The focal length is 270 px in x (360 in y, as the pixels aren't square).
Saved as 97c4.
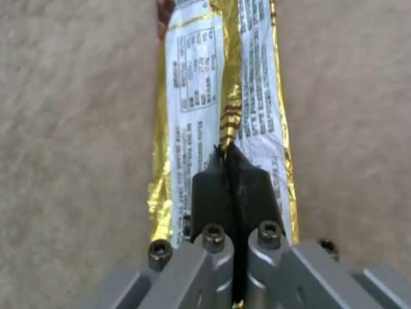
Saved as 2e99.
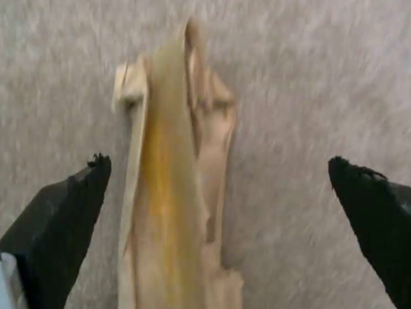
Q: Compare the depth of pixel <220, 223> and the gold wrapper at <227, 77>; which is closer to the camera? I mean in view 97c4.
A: pixel <220, 223>
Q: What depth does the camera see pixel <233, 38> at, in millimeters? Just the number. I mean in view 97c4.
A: 149
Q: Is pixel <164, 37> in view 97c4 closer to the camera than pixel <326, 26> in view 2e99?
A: Yes
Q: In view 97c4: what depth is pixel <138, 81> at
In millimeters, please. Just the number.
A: 157
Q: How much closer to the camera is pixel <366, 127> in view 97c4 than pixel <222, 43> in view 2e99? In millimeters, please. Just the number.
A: 50
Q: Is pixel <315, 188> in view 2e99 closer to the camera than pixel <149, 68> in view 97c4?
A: No
